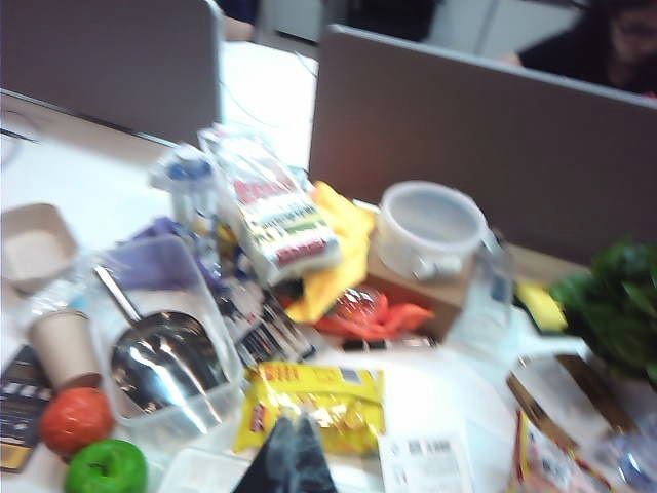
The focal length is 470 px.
- straight-line distance the spot at 122,468 to the metal ice scoop at 163,358: 15.5 cm
- the spot at 34,159 distance from the spot at 110,467: 75.7 cm
- the metal ice scoop at 163,358 observed depth: 60.8 cm
- d(the spot at 591,344, the spot at 245,122): 93.9 cm
- nearer item, the spot at 245,122 vs the spot at 591,344: The spot at 591,344
